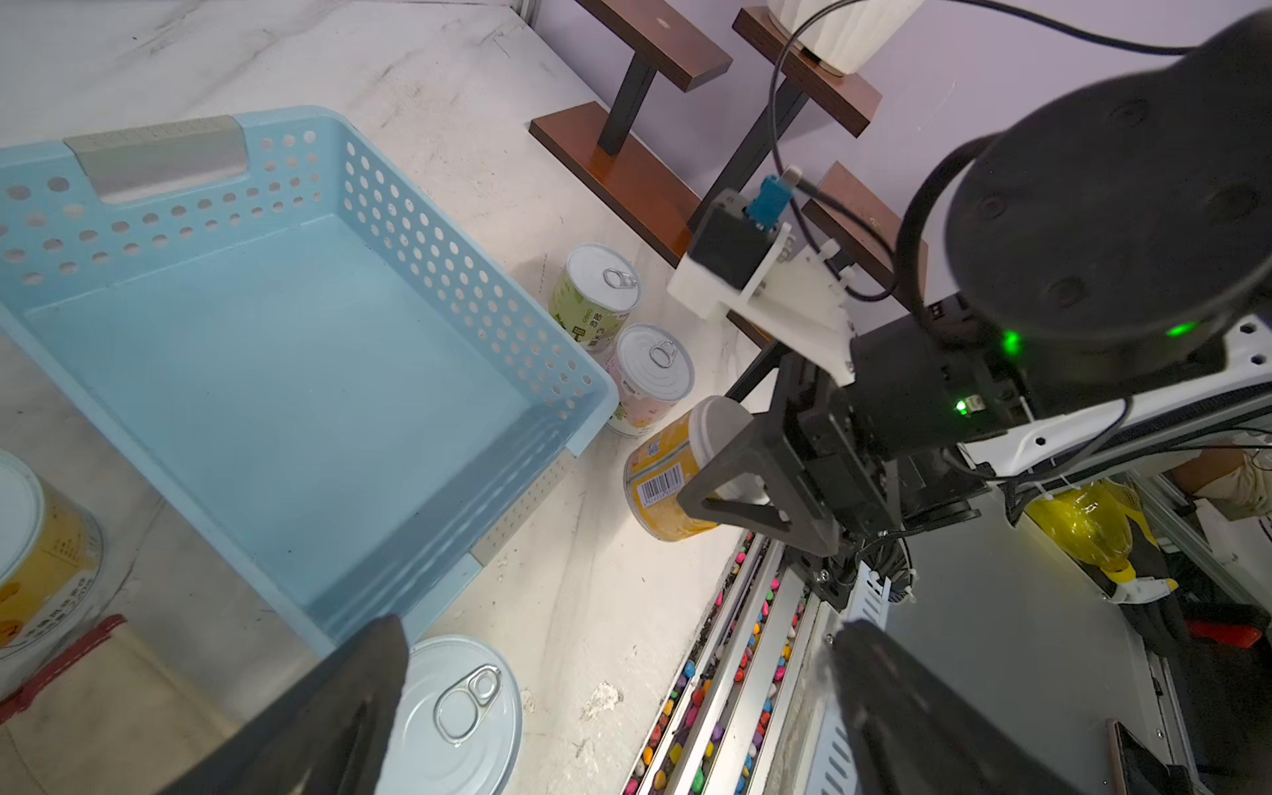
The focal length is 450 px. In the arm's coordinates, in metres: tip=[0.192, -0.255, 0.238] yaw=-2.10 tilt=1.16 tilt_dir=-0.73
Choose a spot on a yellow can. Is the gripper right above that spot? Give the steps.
Yellow can: at (454, 708)
Spot straight below the gripper: (479, 705)
Gap right in the picture ≈ -0.011 m
Gap up in the picture ≈ -0.002 m
Picture right, in the arm's axes = (cos(yaw), sin(yaw)) = (cos(-2.10), sin(-2.10)) = (-0.505, -0.863)
Picture up, in the arm's axes = (-sin(yaw), cos(yaw)) = (0.863, -0.505)
Move = gap right × picture right + gap up × picture up = -0.011 × (-0.505, -0.863) + (-0.002) × (0.863, -0.505) = (0.004, 0.011) m
Goal = tip + move = (0.192, -0.255) + (0.004, 0.011) = (0.196, -0.244) m
Length of the move = √(0.004² + 0.011²) = 0.012 m
Lined up (within 0.02 m)? 0.012 < 0.02, so yes
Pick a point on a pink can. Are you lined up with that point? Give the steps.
Pink can: at (650, 378)
Spot straight below the gripper: (479, 705)
Gap right in the picture ≈ 0.097 m
Gap up in the picture ≈ 0.215 m
Picture right, in the arm's axes = (cos(yaw), sin(yaw)) = (cos(-2.10), sin(-2.10)) = (-0.505, -0.863)
Picture up, in the arm's axes = (-sin(yaw), cos(yaw)) = (0.863, -0.505)
Move = gap right × picture right + gap up × picture up = 0.097 × (-0.505, -0.863) + 0.215 × (0.863, -0.505) = (0.137, -0.192) m
Goal = tip + move = (0.192, -0.255) + (0.137, -0.192) = (0.329, -0.447) m
Length of the move = √(0.137² + (-0.192)²) = 0.236 m
Lined up (within 0.02 m)? 0.236 ≥ 0.02, so no
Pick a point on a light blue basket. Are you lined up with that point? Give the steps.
Light blue basket: at (446, 275)
Spot straight below the gripper: (479, 705)
Gap right in the picture ≈ -0.074 m
Gap up in the picture ≈ 0.260 m
Picture right, in the arm's axes = (cos(yaw), sin(yaw)) = (cos(-2.10), sin(-2.10)) = (-0.505, -0.863)
Picture up, in the arm's axes = (-sin(yaw), cos(yaw)) = (0.863, -0.505)
Move = gap right × picture right + gap up × picture up = -0.074 × (-0.505, -0.863) + 0.260 × (0.863, -0.505) = (0.262, -0.067) m
Goal = tip + move = (0.192, -0.255) + (0.262, -0.067) = (0.454, -0.322) m
Length of the move = √(0.262² + (-0.067)²) = 0.270 m
Lined up (within 0.02 m)? 0.270 ≥ 0.02, so no
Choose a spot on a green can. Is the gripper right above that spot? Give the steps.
Green can: at (599, 289)
Spot straight below the gripper: (479, 705)
Gap right in the picture ≈ 0.045 m
Gap up in the picture ≈ 0.291 m
Picture right, in the arm's axes = (cos(yaw), sin(yaw)) = (cos(-2.10), sin(-2.10)) = (-0.505, -0.863)
Picture up, in the arm's axes = (-sin(yaw), cos(yaw)) = (0.863, -0.505)
Move = gap right × picture right + gap up × picture up = 0.045 × (-0.505, -0.863) + 0.291 × (0.863, -0.505) = (0.228, -0.186) m
Goal = tip + move = (0.192, -0.255) + (0.228, -0.186) = (0.420, -0.441) m
Length of the move = √(0.228² + (-0.186)²) = 0.294 m
Lined up (within 0.02 m)? 0.294 ≥ 0.02, so no
